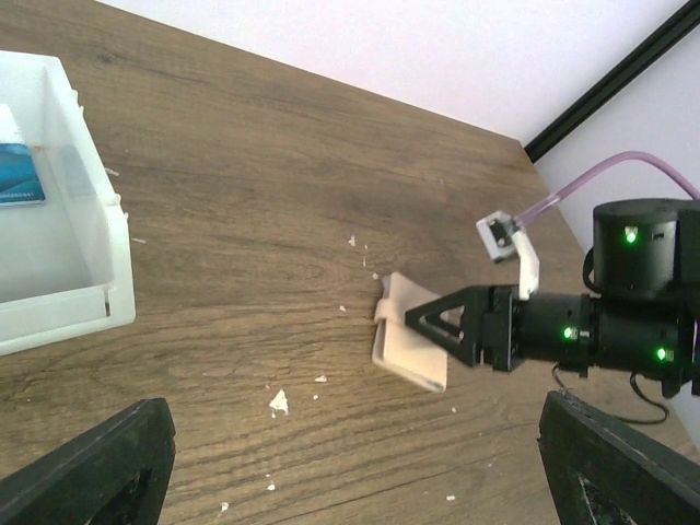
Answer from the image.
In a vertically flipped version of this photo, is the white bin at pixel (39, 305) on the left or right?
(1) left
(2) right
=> 1
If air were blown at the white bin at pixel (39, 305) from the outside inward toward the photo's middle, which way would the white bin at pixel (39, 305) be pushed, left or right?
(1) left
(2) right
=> 2
